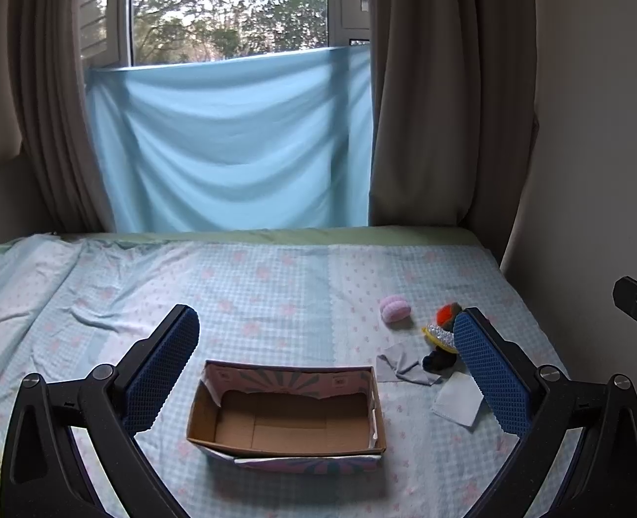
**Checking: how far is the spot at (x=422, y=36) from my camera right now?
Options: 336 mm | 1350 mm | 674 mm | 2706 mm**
674 mm

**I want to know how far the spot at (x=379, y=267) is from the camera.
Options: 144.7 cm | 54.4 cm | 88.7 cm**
88.7 cm

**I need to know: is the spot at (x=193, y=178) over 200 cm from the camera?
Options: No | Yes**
No

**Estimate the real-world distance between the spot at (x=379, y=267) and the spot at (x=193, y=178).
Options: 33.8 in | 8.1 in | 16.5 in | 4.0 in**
33.8 in

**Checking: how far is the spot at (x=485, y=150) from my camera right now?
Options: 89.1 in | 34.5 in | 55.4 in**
34.5 in

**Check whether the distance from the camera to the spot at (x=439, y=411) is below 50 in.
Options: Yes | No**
Yes

